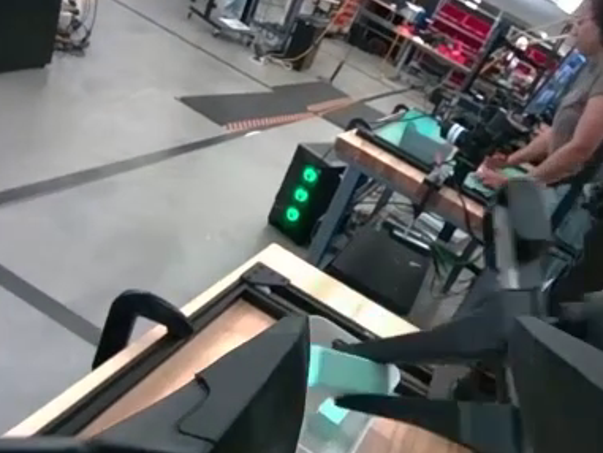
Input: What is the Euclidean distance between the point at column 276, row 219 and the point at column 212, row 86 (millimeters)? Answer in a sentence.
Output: The straight-line distance between the point at column 276, row 219 and the point at column 212, row 86 is 2020 millimeters.
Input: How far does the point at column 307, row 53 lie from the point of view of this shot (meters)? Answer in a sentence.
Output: The z-distance from the camera to the point at column 307, row 53 is 5.574 meters.
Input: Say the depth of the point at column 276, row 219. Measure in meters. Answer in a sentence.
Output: The camera sees the point at column 276, row 219 at a depth of 2.794 meters.
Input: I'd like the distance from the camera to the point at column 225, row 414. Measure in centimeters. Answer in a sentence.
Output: The depth of the point at column 225, row 414 is 6.5 centimeters.
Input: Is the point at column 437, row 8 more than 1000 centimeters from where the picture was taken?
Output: no
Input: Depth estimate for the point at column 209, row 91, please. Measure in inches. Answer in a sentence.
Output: Measured from the camera, the point at column 209, row 91 is 167.0 inches away.
